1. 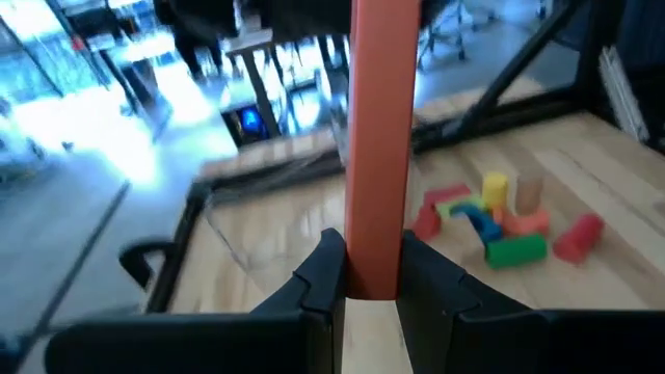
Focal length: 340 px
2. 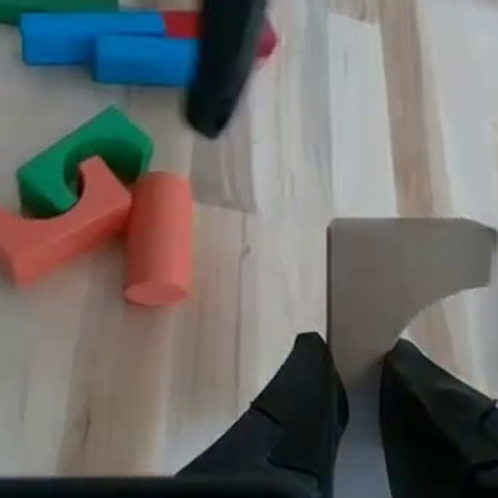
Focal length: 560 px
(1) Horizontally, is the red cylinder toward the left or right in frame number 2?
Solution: Left
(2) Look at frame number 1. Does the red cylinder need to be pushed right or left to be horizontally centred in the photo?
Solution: Left
